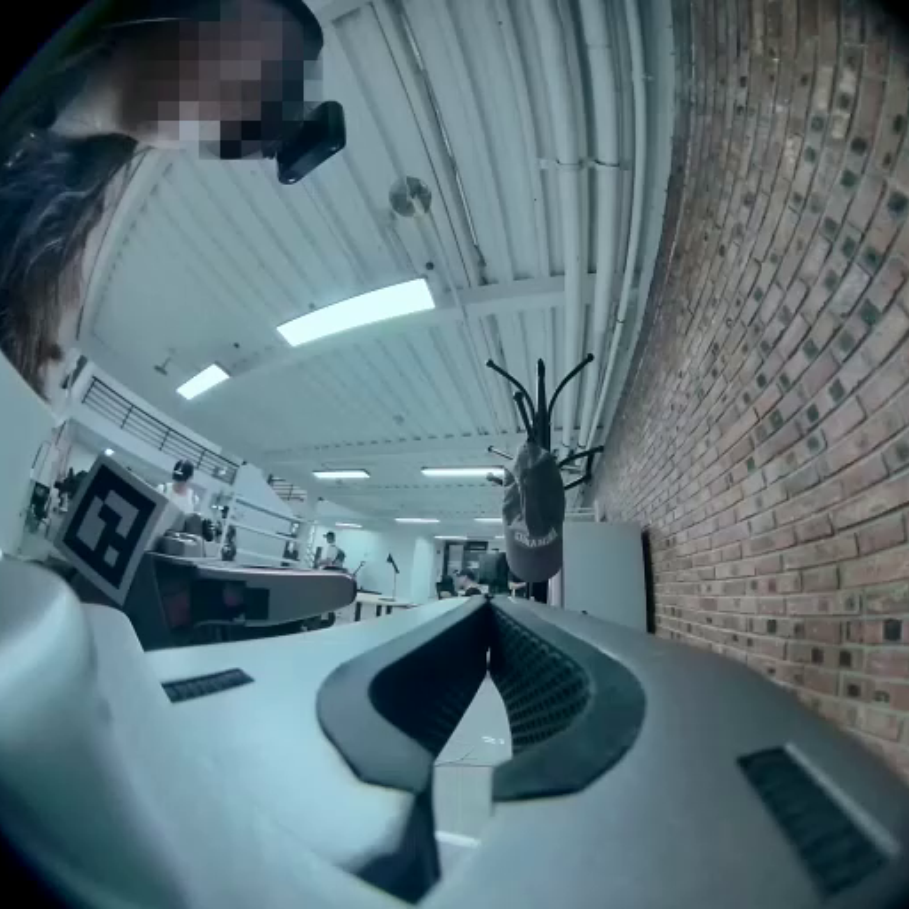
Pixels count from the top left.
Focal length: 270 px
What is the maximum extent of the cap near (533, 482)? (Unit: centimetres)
About 29.5 centimeters.
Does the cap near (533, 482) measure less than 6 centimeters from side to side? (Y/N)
N.
